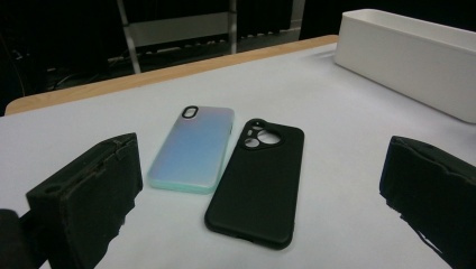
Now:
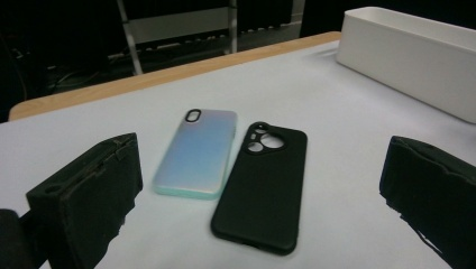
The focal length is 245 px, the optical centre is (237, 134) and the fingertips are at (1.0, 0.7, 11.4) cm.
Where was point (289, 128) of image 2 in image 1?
[285, 124]
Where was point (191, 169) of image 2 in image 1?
[186, 164]
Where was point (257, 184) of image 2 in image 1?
[253, 178]
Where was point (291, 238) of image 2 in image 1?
[286, 231]
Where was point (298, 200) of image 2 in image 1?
[294, 194]
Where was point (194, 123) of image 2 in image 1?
[191, 120]
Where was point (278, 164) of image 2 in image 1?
[275, 159]
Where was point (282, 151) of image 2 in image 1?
[278, 147]
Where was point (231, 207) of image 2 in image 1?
[226, 201]
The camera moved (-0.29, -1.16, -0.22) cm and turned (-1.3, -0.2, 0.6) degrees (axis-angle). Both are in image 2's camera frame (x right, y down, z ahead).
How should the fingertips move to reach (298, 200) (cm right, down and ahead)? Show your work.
In image 1: (294, 194)
Lens distortion: small
Without the rotation = (294, 194) rotated by (1.3, 0.2, -0.6) degrees = (295, 188)
Disparity in y = 188 - 200 = -12 px
Pixels from centre = 188 - 134 = 54 px
Depth = (focal length * move down - pixels from centre * move ahead) / disparity = (245 * (-1.16) - 54 * (-0.22)) / (-12) = (-284.2 - (-11.88)) / (-12) = -272.32 / (-12) = 22.7 cm
Right of the camera = (x - centre x) * depth / focal length = (298 - 237) * 22.7 / 245 = 5.7 cm
Down from the camera = (y - centre y) * depth / focal length = (200 - 134) * 22.7 / 245 = 6.1 cm
Offset = (right, down, depth) - fingertips = (5.7, 6.1, 22.7) - (1.0, 0.7, 11.4) = (4.7, 5.4, 11.3) cm
Between the fingers? no
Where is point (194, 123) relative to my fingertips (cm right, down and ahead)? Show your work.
In image 1: (191, 120)
Lens distortion: small
Without the rotation = (191, 120) rotated by (1.3, 0.2, -0.6) degrees = (192, 115)
Disparity in y = 115 - 123 = -8 px, too small to triangulate
Depth by eye: about 32.3 cm
Right of the camera = (x - centre x) * depth / focal length = (194 - 237) * 32.3 / 245 = -5.7 cm
Down from the camera = (y - centre y) * depth / focal length = (123 - 134) * 32.3 / 245 = -1.5 cm
Offset = (right, down, depth) - fingertips = (-5.7, -1.5, 32.3) - (1.0, 0.7, 11.4) = (-6.7, -2.2, 20.9) cm
Between the fingers? no
